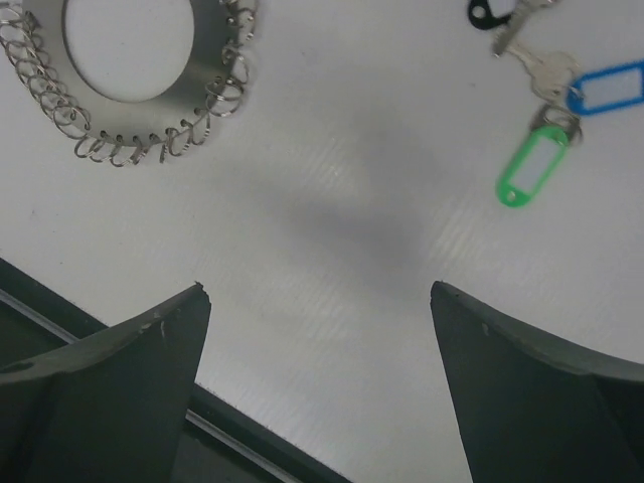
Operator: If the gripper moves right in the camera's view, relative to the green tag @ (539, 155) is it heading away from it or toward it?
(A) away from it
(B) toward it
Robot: B
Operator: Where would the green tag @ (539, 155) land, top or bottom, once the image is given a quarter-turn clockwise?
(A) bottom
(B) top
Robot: A
